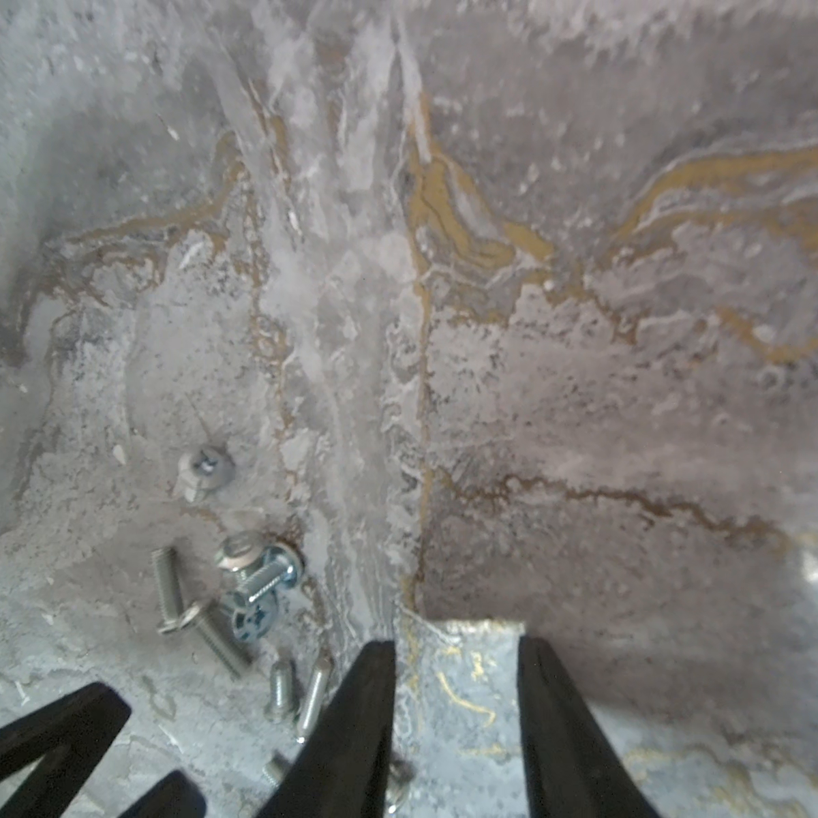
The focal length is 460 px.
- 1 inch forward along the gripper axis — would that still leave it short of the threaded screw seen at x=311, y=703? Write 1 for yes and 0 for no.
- 0
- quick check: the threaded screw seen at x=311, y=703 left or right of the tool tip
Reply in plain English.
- With the gripper as reference, the threaded screw seen at x=311, y=703 sits to the left.
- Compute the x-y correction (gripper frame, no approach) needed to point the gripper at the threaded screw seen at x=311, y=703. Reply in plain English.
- To line the gripper up with the threaded screw seen at x=311, y=703 in its own frame, it should move 41 mm left and 34 mm down.
